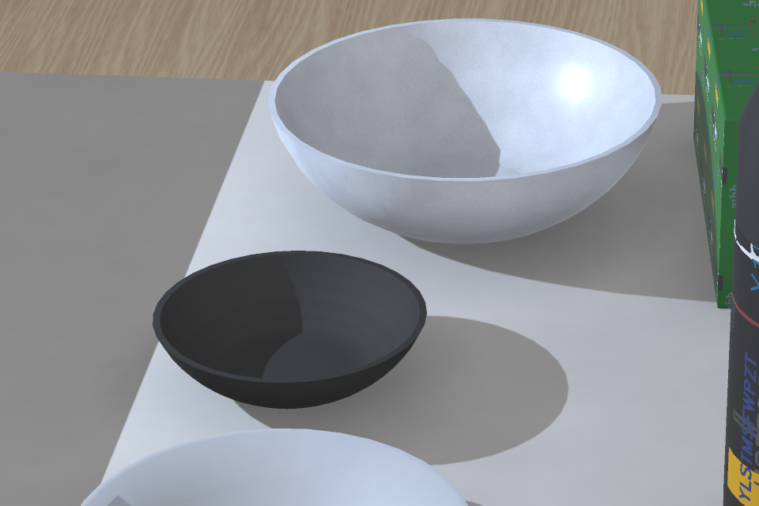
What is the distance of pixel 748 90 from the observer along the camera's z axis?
1203 mm

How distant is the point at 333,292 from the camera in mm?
1206

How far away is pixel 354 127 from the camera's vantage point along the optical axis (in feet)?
4.410

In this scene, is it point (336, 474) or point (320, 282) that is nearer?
point (336, 474)

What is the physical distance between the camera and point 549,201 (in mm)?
1230

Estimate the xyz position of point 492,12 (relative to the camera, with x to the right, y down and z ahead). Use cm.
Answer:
(13.4, -28.4, 332.3)

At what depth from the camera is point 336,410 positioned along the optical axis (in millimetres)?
1150

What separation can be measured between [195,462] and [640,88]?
335mm

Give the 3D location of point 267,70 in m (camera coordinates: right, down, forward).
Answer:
(-0.127, -0.206, 3.185)

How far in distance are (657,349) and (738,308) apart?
22.3cm

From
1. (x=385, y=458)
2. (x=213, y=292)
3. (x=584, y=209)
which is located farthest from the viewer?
(x=584, y=209)

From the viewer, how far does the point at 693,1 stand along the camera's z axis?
3.340m

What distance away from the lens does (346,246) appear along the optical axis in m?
1.280

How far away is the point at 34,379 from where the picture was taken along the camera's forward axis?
46.37 inches

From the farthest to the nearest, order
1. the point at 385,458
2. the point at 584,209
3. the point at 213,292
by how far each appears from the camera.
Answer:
the point at 584,209
the point at 213,292
the point at 385,458

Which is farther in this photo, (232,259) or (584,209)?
(584,209)

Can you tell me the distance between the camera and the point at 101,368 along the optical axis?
1186 millimetres

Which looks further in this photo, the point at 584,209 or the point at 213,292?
the point at 584,209

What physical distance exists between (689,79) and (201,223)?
189.3 cm

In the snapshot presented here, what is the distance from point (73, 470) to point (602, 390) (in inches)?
8.67

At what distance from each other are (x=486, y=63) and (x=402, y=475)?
13.66 inches

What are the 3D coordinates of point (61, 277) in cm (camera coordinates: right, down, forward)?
(-14.2, 1.1, 125.9)

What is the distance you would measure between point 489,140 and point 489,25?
0.057m
